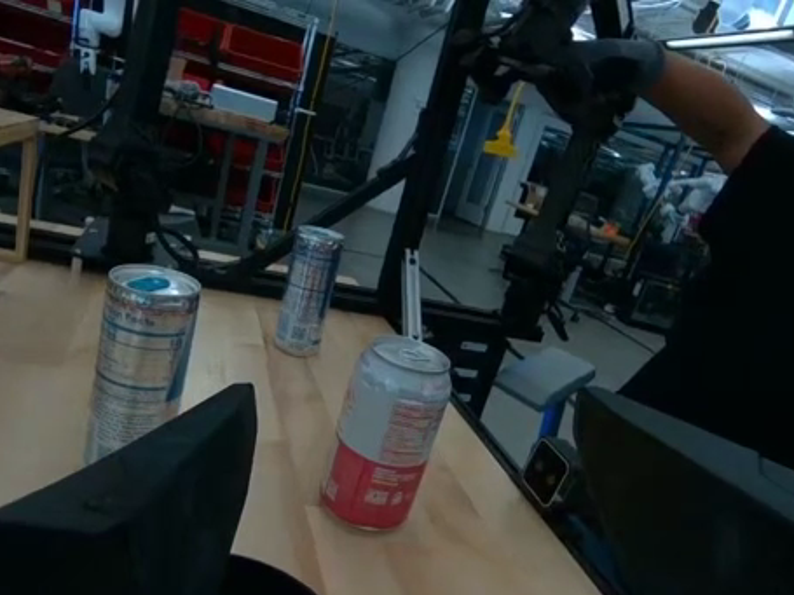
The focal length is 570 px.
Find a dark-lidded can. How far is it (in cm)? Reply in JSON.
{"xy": [316, 252], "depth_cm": 59.8}
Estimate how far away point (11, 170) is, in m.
3.29
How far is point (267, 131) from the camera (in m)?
2.67
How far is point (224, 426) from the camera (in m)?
0.09
